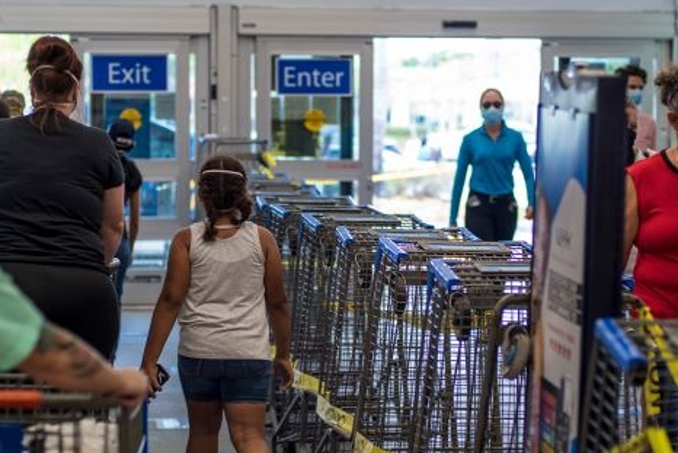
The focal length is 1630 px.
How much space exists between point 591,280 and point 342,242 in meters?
3.06

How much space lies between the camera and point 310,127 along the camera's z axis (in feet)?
46.8

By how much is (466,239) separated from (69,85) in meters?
1.62

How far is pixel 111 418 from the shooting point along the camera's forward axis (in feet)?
11.4

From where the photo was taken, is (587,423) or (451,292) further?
(451,292)

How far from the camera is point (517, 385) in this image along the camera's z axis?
455 cm

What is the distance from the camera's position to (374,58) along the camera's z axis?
1426cm

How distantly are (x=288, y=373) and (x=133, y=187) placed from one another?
234 centimetres

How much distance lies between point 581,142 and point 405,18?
35.2 ft

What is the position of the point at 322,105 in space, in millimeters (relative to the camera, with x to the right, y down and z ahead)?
(-146, -1056, 14293)

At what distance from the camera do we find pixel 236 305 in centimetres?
593

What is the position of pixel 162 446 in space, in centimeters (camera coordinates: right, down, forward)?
(-87, 108, 800)

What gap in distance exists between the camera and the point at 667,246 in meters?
4.87

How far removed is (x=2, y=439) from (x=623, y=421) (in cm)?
128

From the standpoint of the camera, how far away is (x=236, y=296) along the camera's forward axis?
593 cm

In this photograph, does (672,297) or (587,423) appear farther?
(672,297)

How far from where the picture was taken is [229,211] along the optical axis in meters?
5.99

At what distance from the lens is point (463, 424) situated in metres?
5.11

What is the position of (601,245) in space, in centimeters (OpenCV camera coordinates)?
(55, 4, 339)

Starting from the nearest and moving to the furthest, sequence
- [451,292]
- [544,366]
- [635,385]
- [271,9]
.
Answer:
1. [635,385]
2. [544,366]
3. [451,292]
4. [271,9]

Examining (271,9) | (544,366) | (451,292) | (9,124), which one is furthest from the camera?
(271,9)

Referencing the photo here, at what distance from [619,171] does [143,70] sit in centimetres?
1085
